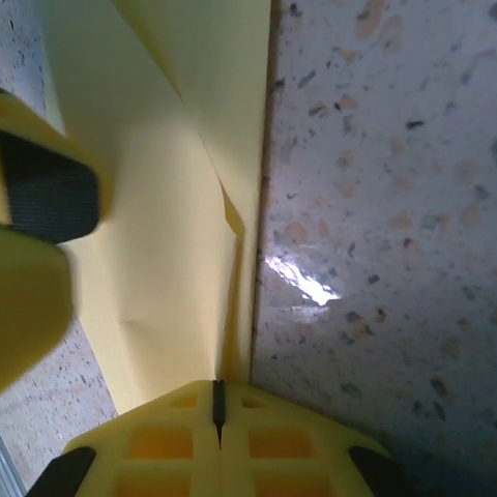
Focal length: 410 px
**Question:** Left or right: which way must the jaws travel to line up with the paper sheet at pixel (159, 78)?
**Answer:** Left.

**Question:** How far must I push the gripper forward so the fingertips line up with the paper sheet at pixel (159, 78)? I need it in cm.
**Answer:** 2.5 centimeters.

